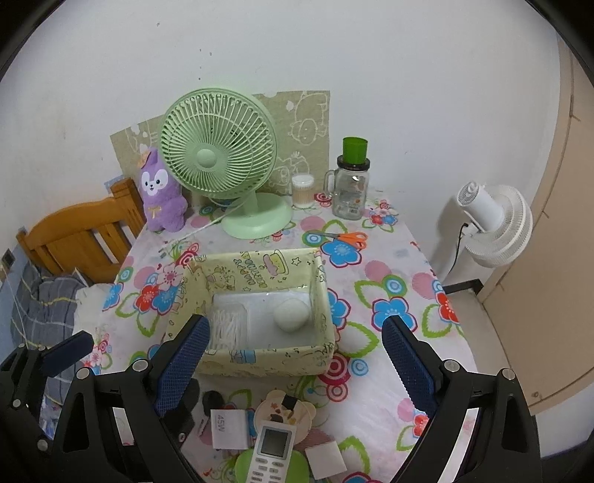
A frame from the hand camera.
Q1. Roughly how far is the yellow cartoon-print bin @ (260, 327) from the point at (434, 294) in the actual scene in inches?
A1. 12.4 in

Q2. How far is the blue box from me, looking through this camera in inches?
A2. no blue box visible

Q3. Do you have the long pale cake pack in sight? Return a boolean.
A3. false

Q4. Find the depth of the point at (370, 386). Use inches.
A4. 10.5 in

